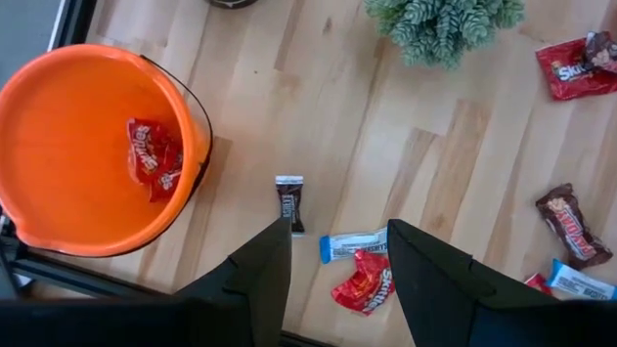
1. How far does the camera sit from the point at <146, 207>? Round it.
Approx. 36 cm
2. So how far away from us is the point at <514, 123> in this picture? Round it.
Approx. 37 cm
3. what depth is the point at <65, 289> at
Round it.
Approx. 38 cm
